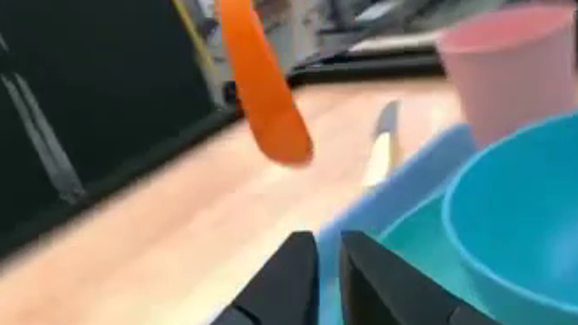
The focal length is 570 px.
shallower of the pink cup @ (510, 65) and the spot at pixel (132, 0): The pink cup @ (510, 65).
the spot at pixel (192, 88) distance from lens: 261.0cm.
camera-to-spot at pixel (130, 180) distance: 65.1cm.
farther target (the spot at pixel (536, 41), the spot at pixel (303, 30)): The spot at pixel (303, 30).
nearer the camera, the spot at pixel (452, 308) or the spot at pixel (545, 21): The spot at pixel (452, 308).
